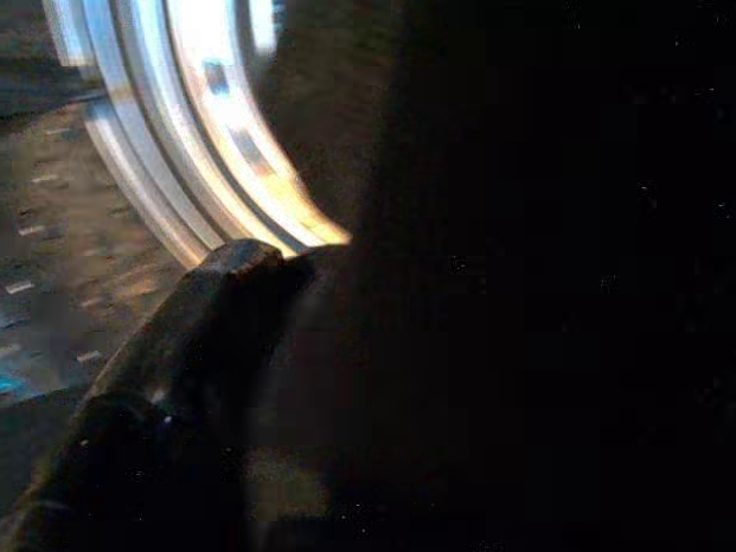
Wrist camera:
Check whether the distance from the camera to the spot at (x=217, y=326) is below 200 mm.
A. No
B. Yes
B. Yes
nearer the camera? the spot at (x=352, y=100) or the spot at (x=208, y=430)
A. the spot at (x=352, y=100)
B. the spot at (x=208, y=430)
B. the spot at (x=208, y=430)
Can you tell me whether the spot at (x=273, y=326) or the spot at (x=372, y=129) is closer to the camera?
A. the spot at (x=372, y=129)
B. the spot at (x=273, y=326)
B. the spot at (x=273, y=326)
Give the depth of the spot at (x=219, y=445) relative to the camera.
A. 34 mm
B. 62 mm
B. 62 mm
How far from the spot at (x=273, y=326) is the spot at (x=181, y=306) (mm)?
17 mm
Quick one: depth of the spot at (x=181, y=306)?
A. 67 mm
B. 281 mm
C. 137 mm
A. 67 mm
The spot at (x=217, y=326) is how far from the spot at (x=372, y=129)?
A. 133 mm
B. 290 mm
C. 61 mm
C. 61 mm
